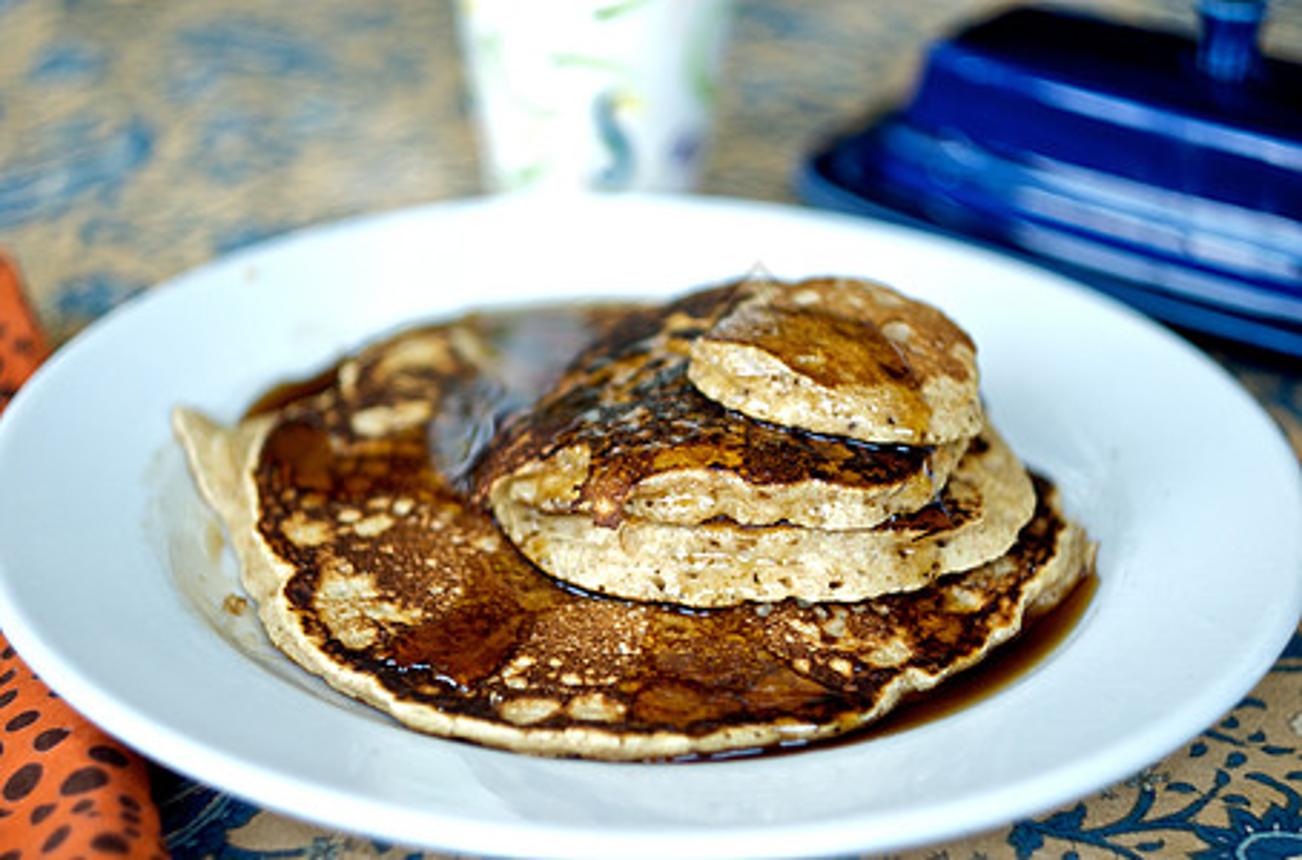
Range to the golden brown pancake seen at (529, 632)? Answer in a sentence.
I'd estimate 395 millimeters.
Between the stack of pancakes seen at (640, 520) and pixel (1257, 173), which is at greater depth? Tell me briefly.
Looks like pixel (1257, 173).
Tell me the distance from the viewpoint to pixel (1205, 302). Tell me briefly.
Approximately 503 millimeters.
Is pixel (913, 540) less than 600 millimeters from the camera?
Yes.
Less than 1000 millimeters between the lens and pixel (440, 411)?
Yes.
How far from the golden brown pancake seen at (529, 632) is the stack of pancakes seen at (640, 520)? Tell me briefly.
Best guess: 32 millimeters.
